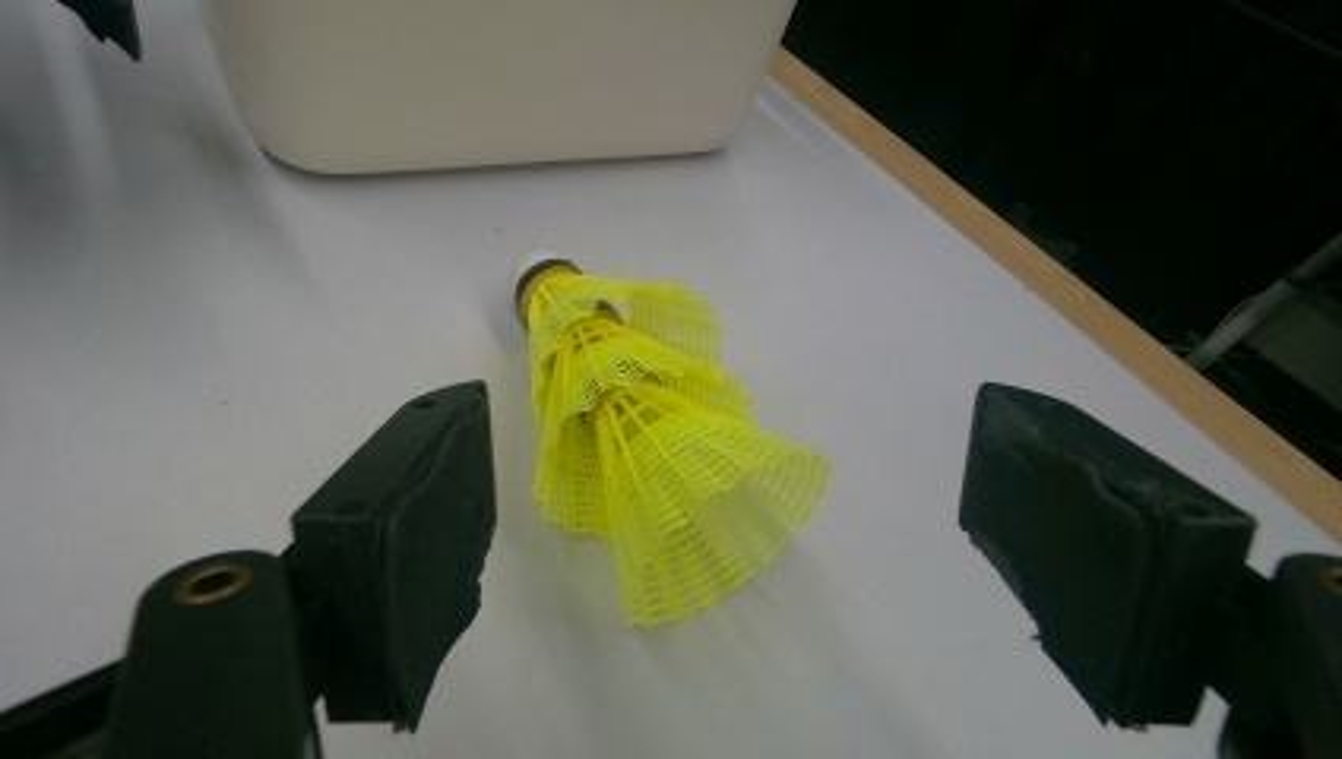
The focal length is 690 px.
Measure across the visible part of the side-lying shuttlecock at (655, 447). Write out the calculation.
Actual size ≈ 12.3 cm
Edge pixels: (526, 274), (749, 573)
Size in pixels = sqrt((749 - 526)^2 + (573 - 274)^2) = 373 px
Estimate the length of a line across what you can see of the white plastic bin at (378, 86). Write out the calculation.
Actual size ≈ 23.1 cm
Edge pixels: (229, 86), (758, 86)
Size in pixels = 758 - 229 = 529 px
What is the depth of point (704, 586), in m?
0.201
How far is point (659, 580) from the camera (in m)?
0.196
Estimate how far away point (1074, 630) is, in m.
0.075
